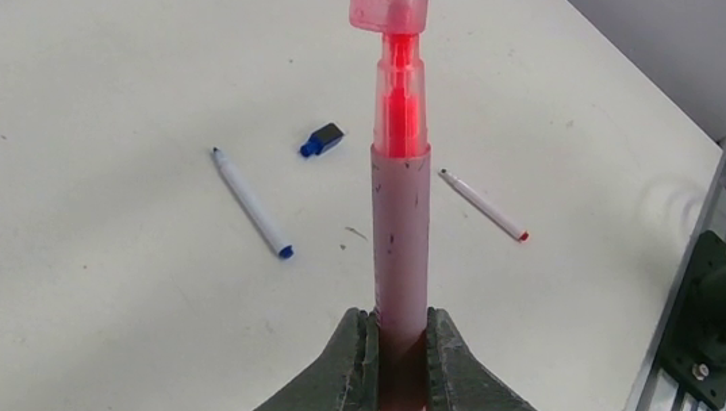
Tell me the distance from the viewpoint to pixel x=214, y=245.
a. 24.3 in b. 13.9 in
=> b. 13.9 in
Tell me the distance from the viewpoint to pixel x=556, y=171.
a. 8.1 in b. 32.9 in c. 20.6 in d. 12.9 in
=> c. 20.6 in
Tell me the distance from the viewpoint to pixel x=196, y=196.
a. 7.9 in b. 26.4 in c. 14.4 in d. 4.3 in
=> c. 14.4 in
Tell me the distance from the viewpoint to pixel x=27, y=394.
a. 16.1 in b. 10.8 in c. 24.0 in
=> b. 10.8 in
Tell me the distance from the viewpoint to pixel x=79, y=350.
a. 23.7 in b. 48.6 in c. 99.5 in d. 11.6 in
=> d. 11.6 in
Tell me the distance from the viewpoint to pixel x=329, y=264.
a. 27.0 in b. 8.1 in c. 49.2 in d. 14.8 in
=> d. 14.8 in
